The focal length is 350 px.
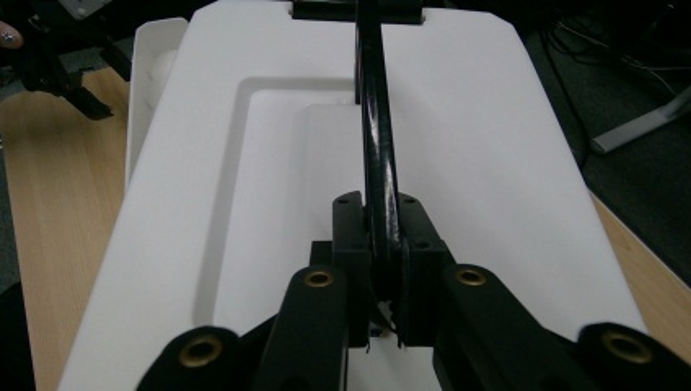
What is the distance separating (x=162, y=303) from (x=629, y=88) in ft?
5.965

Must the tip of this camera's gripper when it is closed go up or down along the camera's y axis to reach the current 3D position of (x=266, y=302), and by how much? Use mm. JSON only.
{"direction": "down", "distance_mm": 31}

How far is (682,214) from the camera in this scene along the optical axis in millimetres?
1126

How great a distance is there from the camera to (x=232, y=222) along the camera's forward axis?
159 mm

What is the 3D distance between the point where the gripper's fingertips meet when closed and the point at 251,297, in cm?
5.6

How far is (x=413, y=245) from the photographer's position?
0.246 ft

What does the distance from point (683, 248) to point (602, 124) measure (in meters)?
0.492

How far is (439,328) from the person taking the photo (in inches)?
2.93

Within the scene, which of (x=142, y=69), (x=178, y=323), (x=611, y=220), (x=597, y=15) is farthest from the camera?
(x=597, y=15)

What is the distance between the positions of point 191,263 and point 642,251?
1.543 ft

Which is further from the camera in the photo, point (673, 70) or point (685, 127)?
point (673, 70)

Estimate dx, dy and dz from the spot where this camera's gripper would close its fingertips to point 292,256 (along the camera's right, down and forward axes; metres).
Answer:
(-0.030, 0.016, 0.032)

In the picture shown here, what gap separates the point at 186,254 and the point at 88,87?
476 millimetres

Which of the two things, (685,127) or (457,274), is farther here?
(685,127)

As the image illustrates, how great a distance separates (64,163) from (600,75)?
177.8 centimetres

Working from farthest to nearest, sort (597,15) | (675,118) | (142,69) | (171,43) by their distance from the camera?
(597,15) → (675,118) → (171,43) → (142,69)

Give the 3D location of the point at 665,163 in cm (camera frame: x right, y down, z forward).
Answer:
(111.7, -11.4, 121.9)

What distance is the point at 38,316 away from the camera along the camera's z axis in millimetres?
334

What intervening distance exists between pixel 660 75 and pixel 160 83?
1857mm

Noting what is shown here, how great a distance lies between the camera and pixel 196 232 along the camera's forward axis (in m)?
0.139

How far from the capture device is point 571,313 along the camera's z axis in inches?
4.73

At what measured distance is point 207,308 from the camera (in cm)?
12.4

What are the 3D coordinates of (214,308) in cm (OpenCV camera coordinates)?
(-4.7, 4.1, 12.7)

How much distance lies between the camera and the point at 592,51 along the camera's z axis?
4.944 feet

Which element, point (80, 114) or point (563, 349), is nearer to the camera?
point (563, 349)

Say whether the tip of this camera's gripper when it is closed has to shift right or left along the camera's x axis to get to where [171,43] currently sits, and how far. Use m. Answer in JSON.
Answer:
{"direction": "left", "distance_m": 0.180}

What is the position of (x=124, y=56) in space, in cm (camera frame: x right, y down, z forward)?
(-25.5, -16.3, 40.7)
